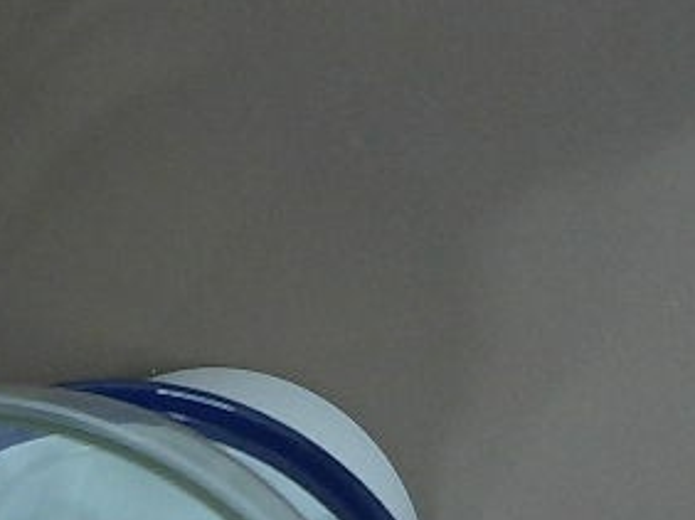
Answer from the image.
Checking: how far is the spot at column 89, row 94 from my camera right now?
27.8 centimetres from the camera.

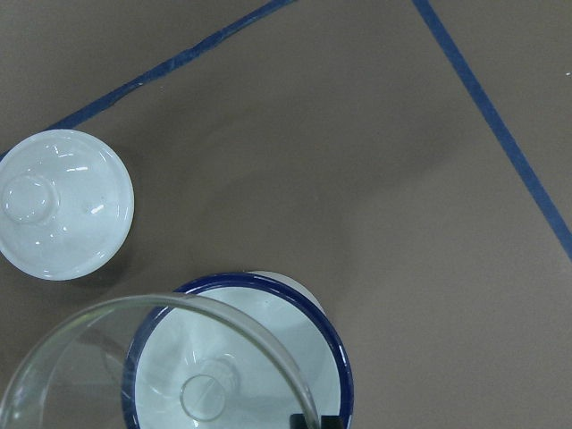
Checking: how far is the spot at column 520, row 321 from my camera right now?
27.9 centimetres from the camera.

